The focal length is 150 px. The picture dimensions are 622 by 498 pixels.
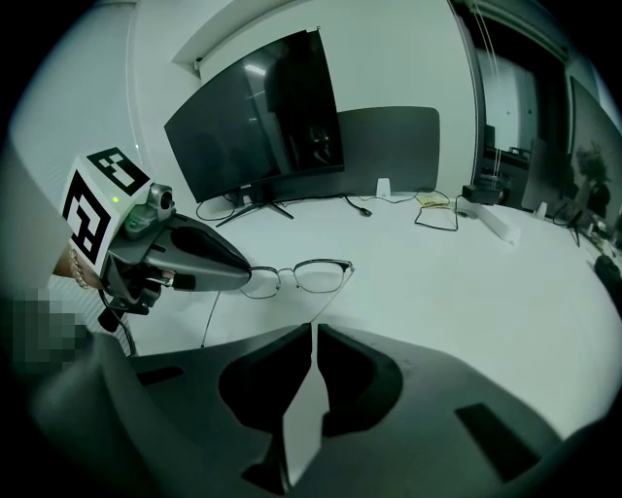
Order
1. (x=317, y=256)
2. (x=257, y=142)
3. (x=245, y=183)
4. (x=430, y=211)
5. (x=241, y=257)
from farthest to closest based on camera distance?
(x=245, y=183) > (x=257, y=142) > (x=430, y=211) > (x=317, y=256) > (x=241, y=257)

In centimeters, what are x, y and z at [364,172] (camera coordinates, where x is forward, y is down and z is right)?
(39.3, -22.9, 15.4)

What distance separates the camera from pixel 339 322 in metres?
0.14

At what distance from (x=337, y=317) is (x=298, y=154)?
0.37 m

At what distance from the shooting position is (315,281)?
199 mm

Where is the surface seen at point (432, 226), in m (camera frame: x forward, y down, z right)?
(0.248, -0.048, 0.243)

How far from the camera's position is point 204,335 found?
0.504 feet

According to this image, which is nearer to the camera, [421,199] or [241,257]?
[241,257]

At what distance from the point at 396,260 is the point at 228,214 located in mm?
645

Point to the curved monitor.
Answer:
(258,112)

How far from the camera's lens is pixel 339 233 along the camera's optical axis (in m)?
0.29

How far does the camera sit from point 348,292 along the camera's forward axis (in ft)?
0.57

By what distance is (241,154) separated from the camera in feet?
1.19

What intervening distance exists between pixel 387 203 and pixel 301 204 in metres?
0.27

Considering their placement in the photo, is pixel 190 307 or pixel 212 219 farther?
pixel 212 219

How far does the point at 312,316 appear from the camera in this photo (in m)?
0.16

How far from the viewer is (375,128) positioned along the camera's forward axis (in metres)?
0.31

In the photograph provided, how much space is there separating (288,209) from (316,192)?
0.382ft
